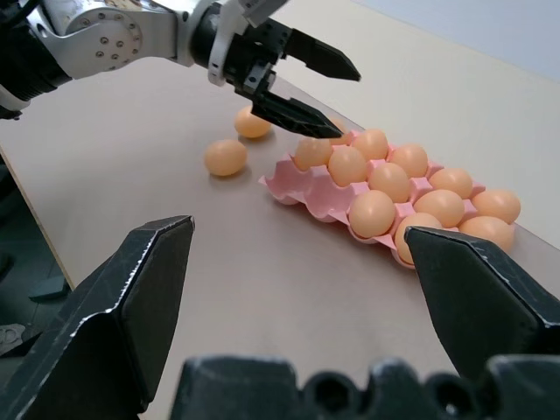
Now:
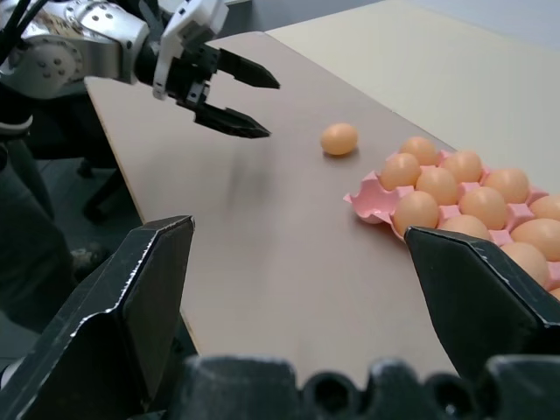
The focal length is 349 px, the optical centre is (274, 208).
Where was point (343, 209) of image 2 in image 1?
[259, 192]
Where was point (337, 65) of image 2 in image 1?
hidden
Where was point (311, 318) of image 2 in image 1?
[232, 304]
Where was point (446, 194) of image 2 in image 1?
[356, 171]
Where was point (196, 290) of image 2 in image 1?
hidden
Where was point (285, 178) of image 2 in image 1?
[199, 163]
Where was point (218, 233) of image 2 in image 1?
[127, 225]
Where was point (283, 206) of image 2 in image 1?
[198, 192]
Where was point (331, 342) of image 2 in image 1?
[252, 326]
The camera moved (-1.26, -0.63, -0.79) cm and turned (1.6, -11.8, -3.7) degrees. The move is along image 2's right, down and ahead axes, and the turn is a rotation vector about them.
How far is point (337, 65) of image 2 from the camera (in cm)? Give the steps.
Match in image 1: hidden, so can't triangulate
Depth by eye: about 63.4 cm
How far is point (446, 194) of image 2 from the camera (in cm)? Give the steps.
Match in image 1: (356, 171)
Lens distortion: small
With the camera's turn undone = (356, 171) rotated by (-1.6, 11.8, 3.7) degrees = (439, 187)
Disparity in x = 439 - 446 = -7 px, too small to triangulate
Depth by eye: about 32.9 cm
